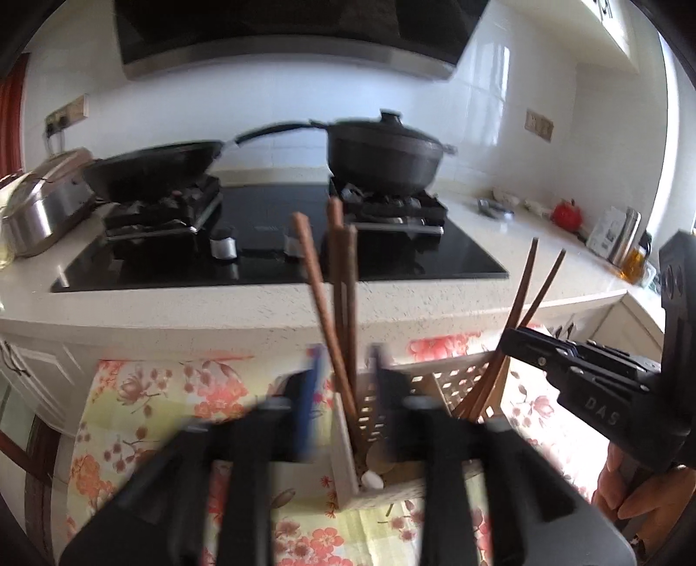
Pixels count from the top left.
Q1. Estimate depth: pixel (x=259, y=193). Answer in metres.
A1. The range from the camera to pixel (x=259, y=193) is 0.594 metres.

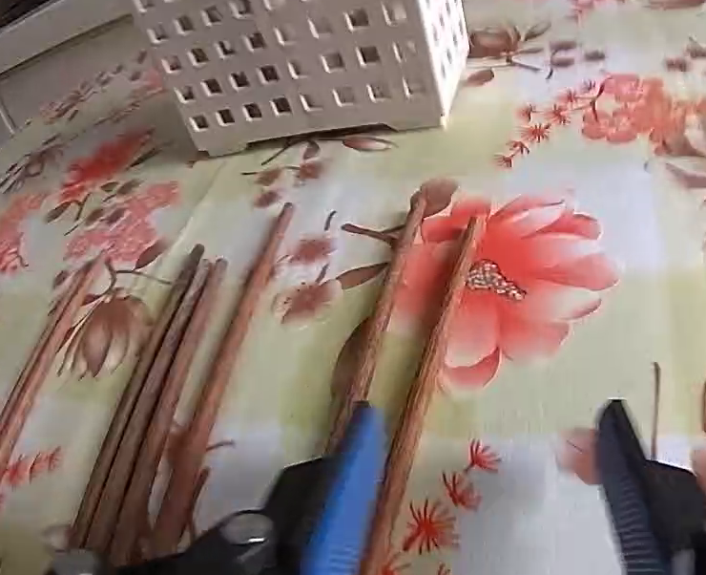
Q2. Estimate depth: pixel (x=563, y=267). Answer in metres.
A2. The range from the camera to pixel (x=563, y=267) is 0.181 metres.

